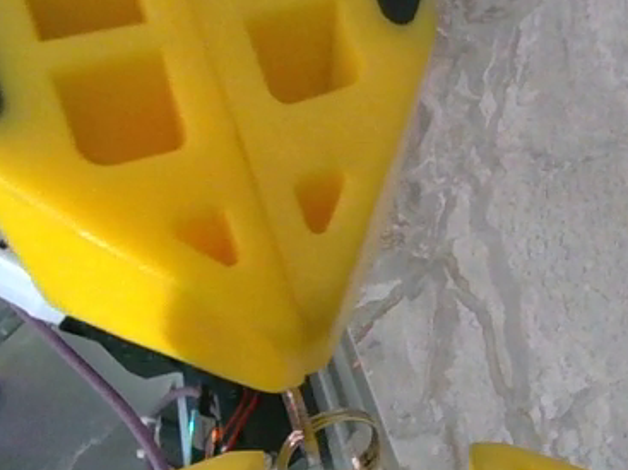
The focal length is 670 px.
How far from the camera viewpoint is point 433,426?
0.354 m

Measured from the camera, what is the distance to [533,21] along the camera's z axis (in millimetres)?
458

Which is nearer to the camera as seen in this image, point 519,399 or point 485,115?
point 519,399

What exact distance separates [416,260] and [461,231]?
34mm

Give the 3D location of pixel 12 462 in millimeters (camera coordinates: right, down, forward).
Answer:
(-266, 202, 612)

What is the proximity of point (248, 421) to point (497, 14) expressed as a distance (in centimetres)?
34.1

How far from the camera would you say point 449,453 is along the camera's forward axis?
1.113 feet

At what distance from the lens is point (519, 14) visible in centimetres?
47.2

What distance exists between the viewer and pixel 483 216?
40.2cm

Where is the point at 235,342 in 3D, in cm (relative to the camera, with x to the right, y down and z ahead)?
(-0.7, 1.0, 6.3)

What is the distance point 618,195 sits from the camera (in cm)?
34.4

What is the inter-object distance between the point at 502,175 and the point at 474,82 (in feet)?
0.308

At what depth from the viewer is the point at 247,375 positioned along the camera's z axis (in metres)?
0.066

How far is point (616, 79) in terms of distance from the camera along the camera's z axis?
38.2 cm

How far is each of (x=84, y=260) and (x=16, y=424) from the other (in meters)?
0.659

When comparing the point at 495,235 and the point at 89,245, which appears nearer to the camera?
the point at 89,245

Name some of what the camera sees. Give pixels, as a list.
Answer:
- key (300,407)

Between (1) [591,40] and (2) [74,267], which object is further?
(1) [591,40]
